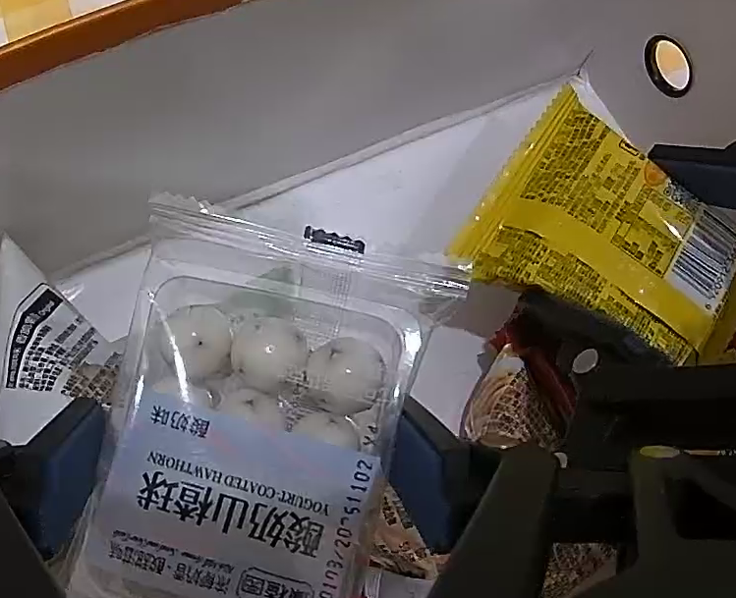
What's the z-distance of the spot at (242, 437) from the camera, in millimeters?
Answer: 141 mm, roughly.
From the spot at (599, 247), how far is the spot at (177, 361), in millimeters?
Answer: The distance is about 120 mm.
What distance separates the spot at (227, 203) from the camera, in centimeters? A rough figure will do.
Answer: Roughly 24 cm from the viewpoint.
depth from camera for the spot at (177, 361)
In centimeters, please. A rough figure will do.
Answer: About 14 cm.
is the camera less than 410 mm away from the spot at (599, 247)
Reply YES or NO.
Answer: YES.
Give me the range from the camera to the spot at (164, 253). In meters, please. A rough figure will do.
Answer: The spot at (164, 253) sits about 0.15 m away.
